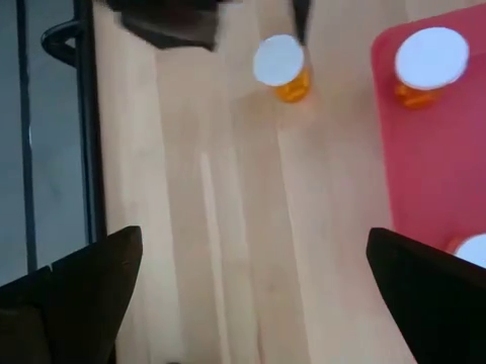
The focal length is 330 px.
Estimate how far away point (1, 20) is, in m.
2.034
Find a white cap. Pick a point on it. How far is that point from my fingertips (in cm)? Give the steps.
Where the fingertips would meet: at (243, 242), depth ≈ 11.0 cm
White cap: at (431, 56), depth ≈ 24.1 cm
Forward = object depth - fingertip depth = 24.1 - 11.0 = 13.1 cm
Right of the fingertips ≈ 15.2 cm
Down from the fingertips ≈ -11.5 cm
Total distance = √(forward² + right² + down²) = √(13.1² + 15.2² + (-11.5)²) = 23.1 cm
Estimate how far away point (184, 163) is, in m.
0.397
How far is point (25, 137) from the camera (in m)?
1.818
